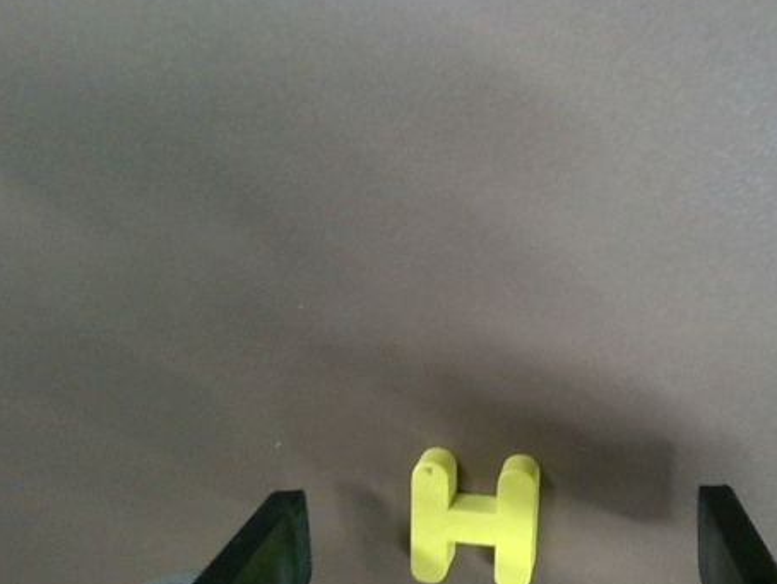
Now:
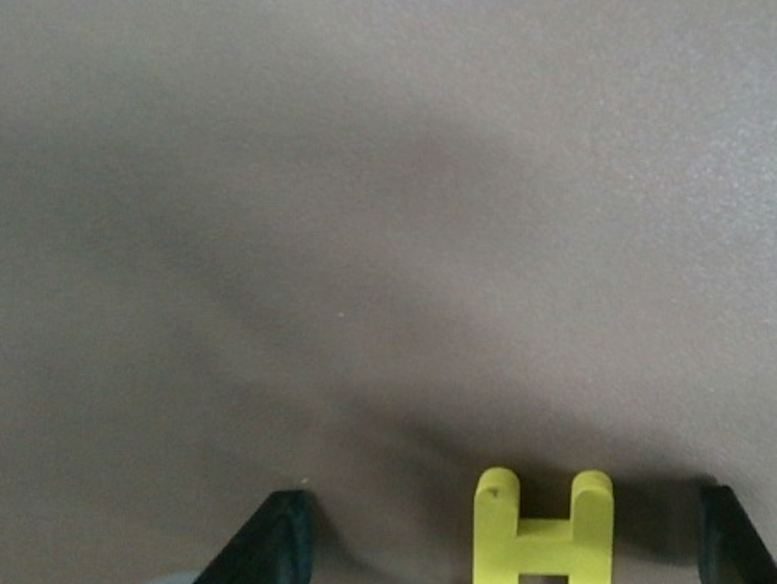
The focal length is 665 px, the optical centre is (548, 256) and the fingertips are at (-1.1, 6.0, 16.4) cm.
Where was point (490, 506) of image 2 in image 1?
[425, 482]
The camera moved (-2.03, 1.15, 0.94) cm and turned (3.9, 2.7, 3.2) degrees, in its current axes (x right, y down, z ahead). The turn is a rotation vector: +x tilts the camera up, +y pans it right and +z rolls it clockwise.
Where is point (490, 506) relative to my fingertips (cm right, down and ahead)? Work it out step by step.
Match in image 1: (425, 482)
Lens distortion: small
With the camera's turn undone = (425, 482) rotated by (-3.9, -2.7, -3.2) degrees = (403, 544)
Parallax in x = 403 - 490 = -87 px
Pixels from centre = 403 - 548 = -145 px
Depth = (focal length * move right - pixels from centre * move ahead) / parallax = (665 * (-2.03) - (-145) * 0.94) / (-87) = (-1349.95 - (-136.3)) / (-87) = -1213.65 / (-87) = 14.0 cm
Right of the camera = (x - centre x) * depth / focal length = (490 - 548) * 14.0 / 665 = -1.2 cm
Down from the camera = (y - centre y) * depth / focal length = (506 - 256) * 14.0 / 665 = 5.3 cm
Offset = (right, down, depth) - fingertips = (-1.2, 5.3, 14.0) - (-1.1, 6.0, 16.4) = (-0.1, -0.7, -2.4) cm
Would closing now pinch that exact spot? yes
